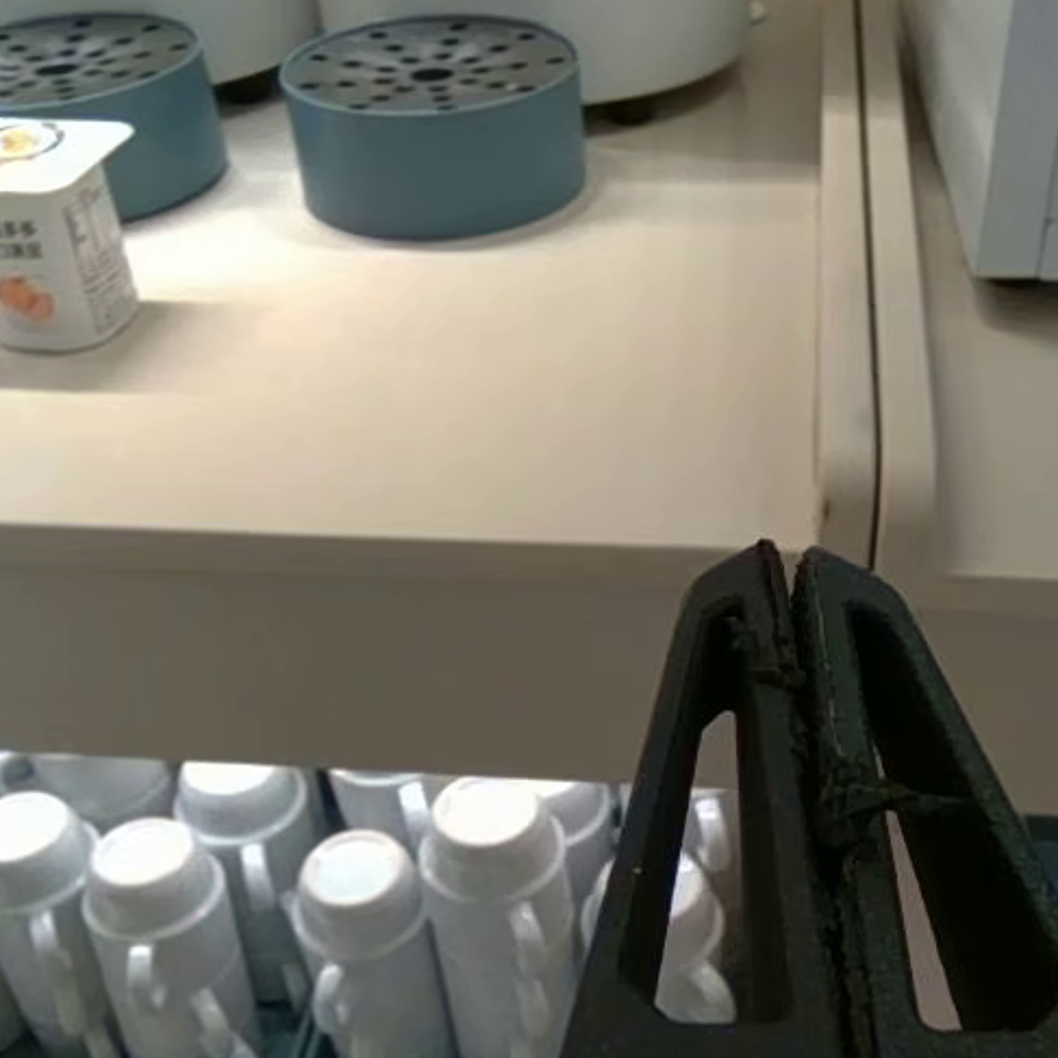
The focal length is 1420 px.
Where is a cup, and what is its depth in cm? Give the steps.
Position in the image: (27, 235)
Opposite edges: (19, 116), (27, 350)
Apparent size = √((27 − 19)² + (350 − 116)²) = 234 px
Physical size ≈ 7.9 cm
Depth = focal length × physical size / apparent size = 1420 × 7.9 / 234 = 47.9 cm
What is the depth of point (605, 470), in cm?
42.3
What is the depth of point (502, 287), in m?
0.517
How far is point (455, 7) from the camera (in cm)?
59.9
